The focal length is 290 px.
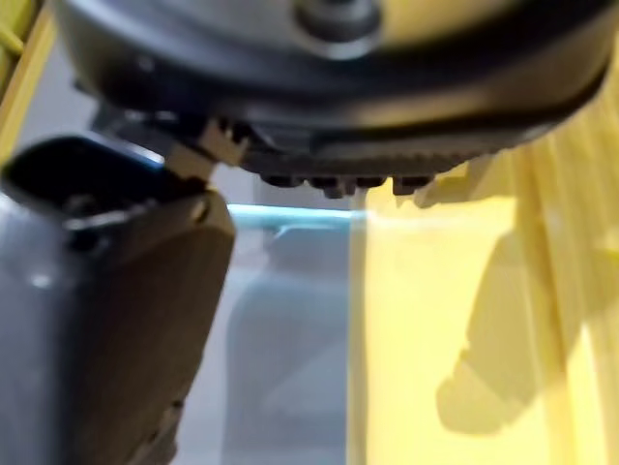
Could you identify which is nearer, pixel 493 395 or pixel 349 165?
pixel 349 165

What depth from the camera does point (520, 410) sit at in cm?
11.9

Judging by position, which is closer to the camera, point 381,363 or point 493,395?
point 493,395

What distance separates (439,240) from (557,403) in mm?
89

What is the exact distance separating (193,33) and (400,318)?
21.4cm

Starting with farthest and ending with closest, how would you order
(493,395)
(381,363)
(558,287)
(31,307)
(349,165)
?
1. (381,363)
2. (493,395)
3. (558,287)
4. (349,165)
5. (31,307)

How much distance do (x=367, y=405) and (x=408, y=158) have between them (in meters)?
0.242

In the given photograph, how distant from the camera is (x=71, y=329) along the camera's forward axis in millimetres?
37

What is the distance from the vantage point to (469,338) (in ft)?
0.513

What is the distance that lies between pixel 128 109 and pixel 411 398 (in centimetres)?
22.0

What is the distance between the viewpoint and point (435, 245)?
6.68 inches

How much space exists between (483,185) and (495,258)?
0.035 m

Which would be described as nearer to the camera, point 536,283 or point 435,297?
point 536,283

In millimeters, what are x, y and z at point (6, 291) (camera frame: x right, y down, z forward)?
(-38, 6, 35)

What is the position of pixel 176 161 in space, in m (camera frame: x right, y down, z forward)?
(-0.022, -0.013, 0.047)

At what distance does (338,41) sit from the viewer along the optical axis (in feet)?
0.161

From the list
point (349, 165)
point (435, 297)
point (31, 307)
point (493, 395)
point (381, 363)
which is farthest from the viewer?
point (381, 363)

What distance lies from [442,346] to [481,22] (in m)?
0.170

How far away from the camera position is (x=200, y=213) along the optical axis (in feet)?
0.163

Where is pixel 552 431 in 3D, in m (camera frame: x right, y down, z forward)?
(0.082, 0.066, 0.099)

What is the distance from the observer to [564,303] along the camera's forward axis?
95 millimetres

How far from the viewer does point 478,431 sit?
0.146 m

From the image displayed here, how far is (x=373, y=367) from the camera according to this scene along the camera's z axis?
0.246m
